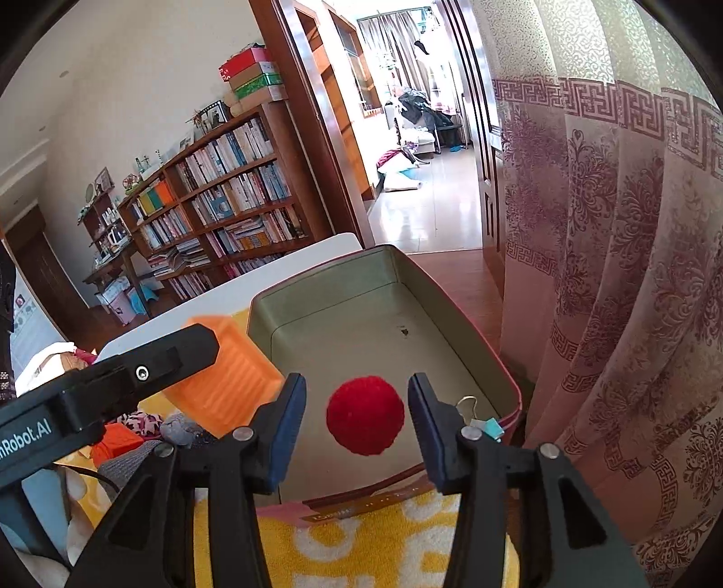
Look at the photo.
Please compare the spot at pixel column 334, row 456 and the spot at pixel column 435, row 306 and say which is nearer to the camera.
The spot at pixel column 334, row 456.
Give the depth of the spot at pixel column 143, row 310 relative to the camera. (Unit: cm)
232.4 centimetres.
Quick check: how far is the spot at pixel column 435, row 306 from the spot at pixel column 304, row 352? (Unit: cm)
14.5 centimetres.
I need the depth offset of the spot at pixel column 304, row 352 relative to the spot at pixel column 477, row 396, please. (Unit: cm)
10.3 centimetres.
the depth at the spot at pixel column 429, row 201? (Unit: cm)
235.4 centimetres.
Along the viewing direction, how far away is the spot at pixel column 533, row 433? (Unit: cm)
48.5 centimetres.
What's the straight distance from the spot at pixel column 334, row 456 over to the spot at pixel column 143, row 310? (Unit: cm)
310.1 centimetres.
